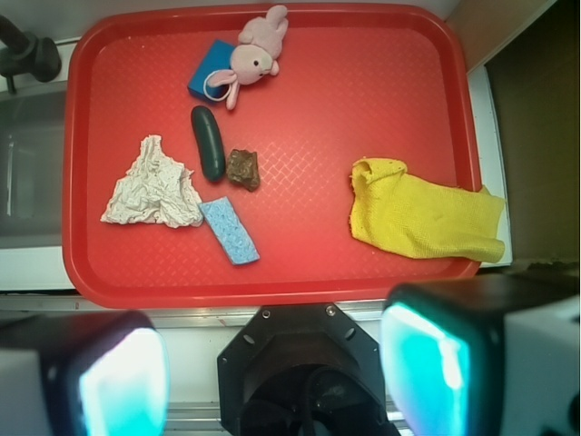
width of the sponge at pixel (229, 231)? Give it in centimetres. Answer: 2.7 cm.
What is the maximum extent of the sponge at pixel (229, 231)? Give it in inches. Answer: 2.6 in.
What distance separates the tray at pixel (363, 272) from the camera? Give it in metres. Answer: 0.287 m.
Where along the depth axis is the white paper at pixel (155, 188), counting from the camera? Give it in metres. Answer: 0.275 m.
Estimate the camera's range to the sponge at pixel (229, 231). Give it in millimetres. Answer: 277 mm.
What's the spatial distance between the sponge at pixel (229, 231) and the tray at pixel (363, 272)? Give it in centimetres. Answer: 13.4 cm.
